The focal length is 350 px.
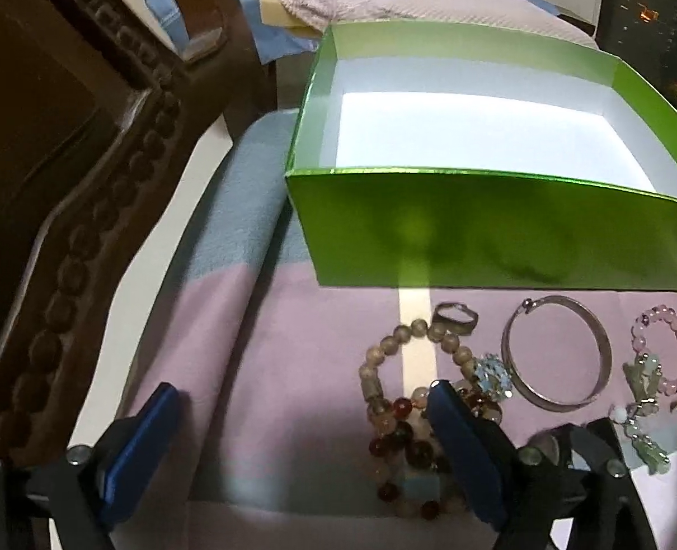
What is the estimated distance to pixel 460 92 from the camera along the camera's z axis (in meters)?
0.258

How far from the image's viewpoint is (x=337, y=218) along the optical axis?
0.127 meters

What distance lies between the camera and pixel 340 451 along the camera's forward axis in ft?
0.407

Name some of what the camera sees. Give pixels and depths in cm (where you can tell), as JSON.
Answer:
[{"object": "brown bead bracelet", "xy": [391, 363]}, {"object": "open green box", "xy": [497, 228], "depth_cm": 12.3}, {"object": "silver bangle", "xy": [556, 354]}, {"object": "red bead bracelet", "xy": [408, 452]}, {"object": "pink bead bracelet", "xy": [665, 349]}, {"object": "ring", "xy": [455, 318]}]

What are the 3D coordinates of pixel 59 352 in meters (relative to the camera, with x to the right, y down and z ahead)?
(-0.084, 0.023, 0.077)

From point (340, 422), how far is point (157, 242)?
12.1 centimetres

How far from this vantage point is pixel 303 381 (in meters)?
0.141

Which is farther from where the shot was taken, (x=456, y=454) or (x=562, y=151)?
(x=562, y=151)

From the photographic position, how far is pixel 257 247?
6.21 inches

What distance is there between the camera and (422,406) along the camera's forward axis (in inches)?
5.14

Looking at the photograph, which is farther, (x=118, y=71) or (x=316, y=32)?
(x=316, y=32)

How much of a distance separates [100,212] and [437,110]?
24.9 centimetres

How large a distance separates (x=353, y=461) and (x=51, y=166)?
15.4cm

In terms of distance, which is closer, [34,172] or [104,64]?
[34,172]

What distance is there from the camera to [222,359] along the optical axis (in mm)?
130

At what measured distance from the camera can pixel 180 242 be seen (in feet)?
0.532

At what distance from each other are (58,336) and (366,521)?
12.7cm

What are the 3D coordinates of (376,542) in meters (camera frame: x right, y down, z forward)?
(0.018, 0.101, 0.102)
